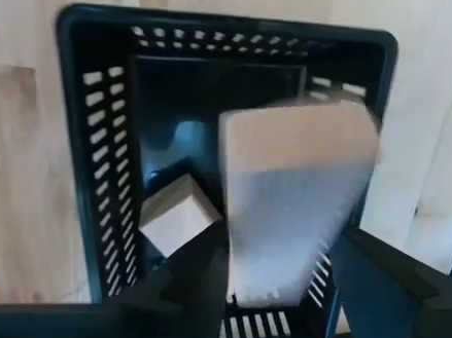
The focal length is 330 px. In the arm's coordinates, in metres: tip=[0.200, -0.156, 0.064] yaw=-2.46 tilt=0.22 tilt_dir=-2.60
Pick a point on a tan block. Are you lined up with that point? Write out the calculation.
Tan block: pixel (293, 196)
Where the gripper would land: (283, 236)
Error right in the picture ≈ -0.006 m (measured parallel to the ground, though from here the point appears right of the landing spot)
Error up in the picture ≈ 0.026 m
Picture right, in the arm's axes = (cos(yaw), sin(yaw)) = (cos(-2.46), sin(-2.46)) = (-0.777, -0.630)
Picture up, in the arm's axes = (-sin(yaw), cos(yaw)) = (0.630, -0.777)
Move = error right × picture right + error up × picture up = -0.006 × (-0.777, -0.630) + 0.026 × (0.630, -0.777) = (0.021, -0.016) m
New position = tip + move = (0.200, -0.156) + (0.021, -0.016) = (0.221, -0.172) m
Length of the move = √(0.021² + (-0.016)²) = 0.026 m
Lined up (within 0.02 m)? 0.026 ≥ 0.02, so no
